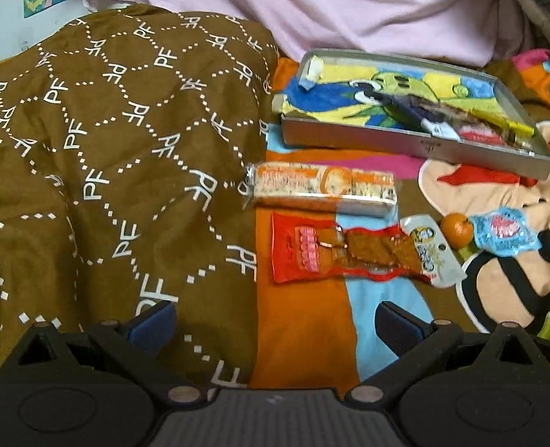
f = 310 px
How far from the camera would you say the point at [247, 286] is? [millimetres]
208 millimetres
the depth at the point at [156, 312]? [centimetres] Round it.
12 centimetres
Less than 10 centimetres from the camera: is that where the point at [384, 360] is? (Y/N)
N
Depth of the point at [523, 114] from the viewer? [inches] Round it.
13 inches
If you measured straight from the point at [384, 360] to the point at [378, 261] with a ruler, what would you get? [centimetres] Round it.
9 centimetres
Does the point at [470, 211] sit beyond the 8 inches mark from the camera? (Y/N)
Y
